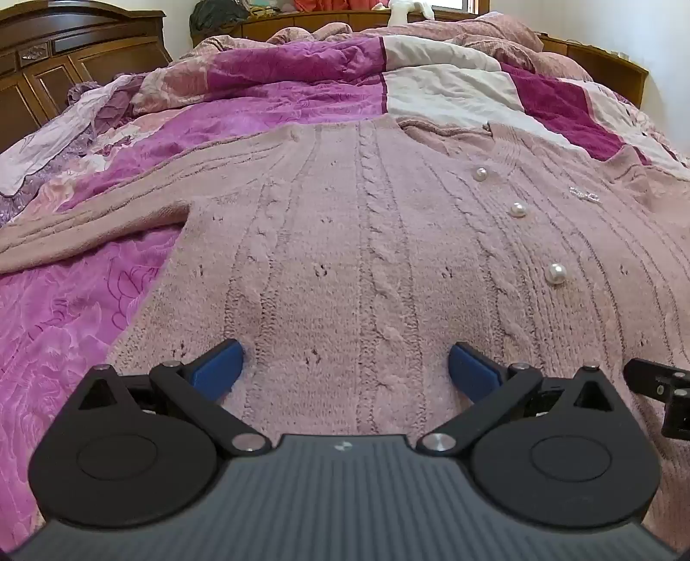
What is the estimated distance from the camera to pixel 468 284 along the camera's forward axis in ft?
0.53

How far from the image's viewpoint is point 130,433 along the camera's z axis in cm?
5.1

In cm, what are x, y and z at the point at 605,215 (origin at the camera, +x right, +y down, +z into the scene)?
(22.5, -4.8, 20.9)

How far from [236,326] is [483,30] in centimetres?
119.9

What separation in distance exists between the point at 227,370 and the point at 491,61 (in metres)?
0.79

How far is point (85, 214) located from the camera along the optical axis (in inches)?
9.35

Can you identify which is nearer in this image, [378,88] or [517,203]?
[517,203]

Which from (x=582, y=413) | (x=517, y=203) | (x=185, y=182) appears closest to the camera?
(x=582, y=413)

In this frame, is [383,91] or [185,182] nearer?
[185,182]

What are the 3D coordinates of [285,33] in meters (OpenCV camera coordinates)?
(-0.224, -0.889, 0.957)

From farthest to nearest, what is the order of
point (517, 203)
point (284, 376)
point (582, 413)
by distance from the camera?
point (517, 203) > point (284, 376) > point (582, 413)

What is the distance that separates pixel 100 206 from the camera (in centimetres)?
24.9

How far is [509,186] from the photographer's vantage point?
23.8 centimetres

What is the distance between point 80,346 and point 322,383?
140mm

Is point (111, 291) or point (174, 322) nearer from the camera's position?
point (174, 322)

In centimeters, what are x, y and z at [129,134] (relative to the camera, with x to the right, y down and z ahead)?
(-42.3, -26.7, 48.8)

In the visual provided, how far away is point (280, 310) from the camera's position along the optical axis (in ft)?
0.49

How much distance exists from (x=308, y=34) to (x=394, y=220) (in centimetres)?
115.6

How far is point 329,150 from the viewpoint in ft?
0.98

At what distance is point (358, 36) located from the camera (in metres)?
0.85

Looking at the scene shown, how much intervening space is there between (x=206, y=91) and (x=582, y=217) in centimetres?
72.0

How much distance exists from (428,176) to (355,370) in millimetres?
190

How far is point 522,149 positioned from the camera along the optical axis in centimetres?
31.1
